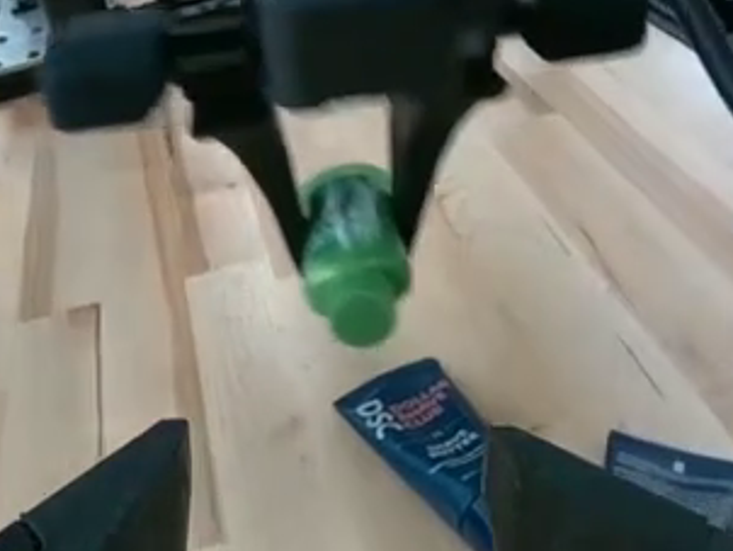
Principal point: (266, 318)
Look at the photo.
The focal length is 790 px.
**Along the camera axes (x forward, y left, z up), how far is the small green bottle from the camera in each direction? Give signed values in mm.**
(258, -28, 15)

